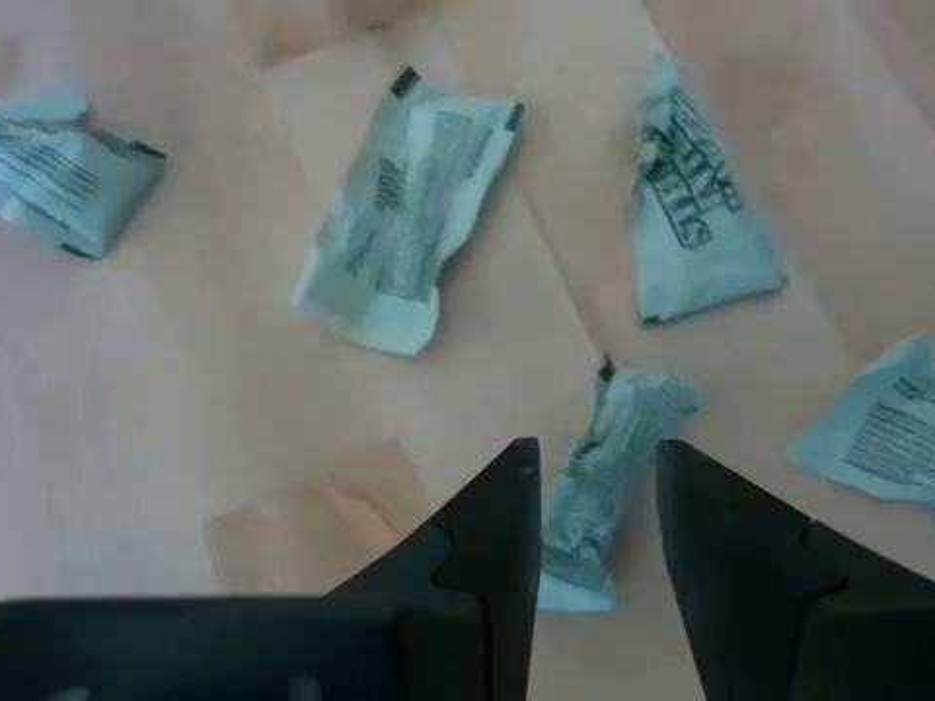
the green packet @ (63,176) lateral side: left
